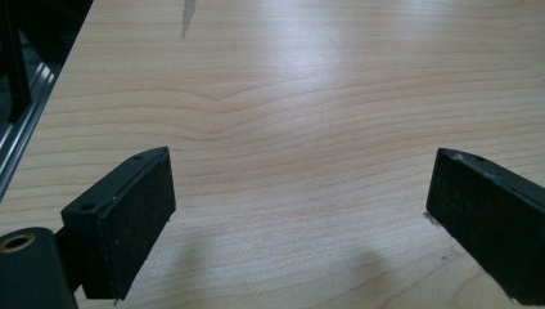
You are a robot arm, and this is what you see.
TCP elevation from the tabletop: 0.6 inches
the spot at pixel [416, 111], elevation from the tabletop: 0.0 inches
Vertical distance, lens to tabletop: 4.4 inches
